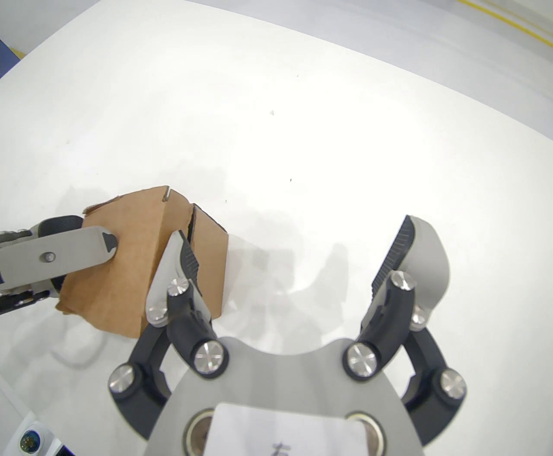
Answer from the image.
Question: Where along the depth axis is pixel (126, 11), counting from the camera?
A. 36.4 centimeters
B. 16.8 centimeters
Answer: A

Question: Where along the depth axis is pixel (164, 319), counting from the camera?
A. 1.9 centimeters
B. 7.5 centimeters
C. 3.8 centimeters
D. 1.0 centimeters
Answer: B

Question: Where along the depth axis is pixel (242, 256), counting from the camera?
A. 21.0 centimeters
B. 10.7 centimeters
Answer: A

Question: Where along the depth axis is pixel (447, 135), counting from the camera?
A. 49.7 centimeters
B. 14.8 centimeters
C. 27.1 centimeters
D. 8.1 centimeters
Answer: C

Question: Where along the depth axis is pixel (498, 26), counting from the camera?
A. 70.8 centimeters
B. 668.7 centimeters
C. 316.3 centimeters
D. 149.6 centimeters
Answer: D

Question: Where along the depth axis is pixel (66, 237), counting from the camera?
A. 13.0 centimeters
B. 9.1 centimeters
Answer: B

